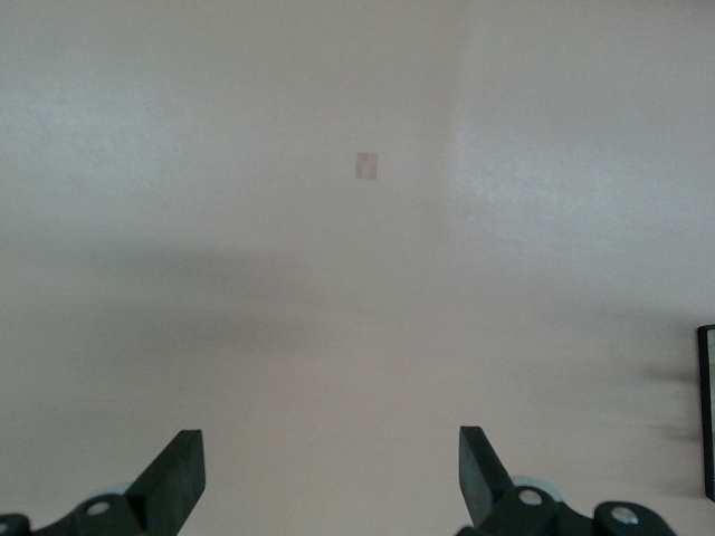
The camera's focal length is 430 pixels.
Estimate, in the real 3D scene, the distance from the point at (441, 498) to the point at (688, 18).
62.9 cm.
Along the viewing direction, how far away is the point at (199, 158)?
49.6 cm.
does the camera sit more than 30 cm from the point at (198, 172)
Yes.
If you stretched a string from the point at (198, 172) straight to the point at (137, 303), how long would it be?
17.3 cm.
Say the depth of the point at (539, 211).
50.3 cm.
distance camera the point at (332, 300)
51.6 cm.
How far is the point at (539, 211) away from the point at (199, 158)?
39.8 cm.
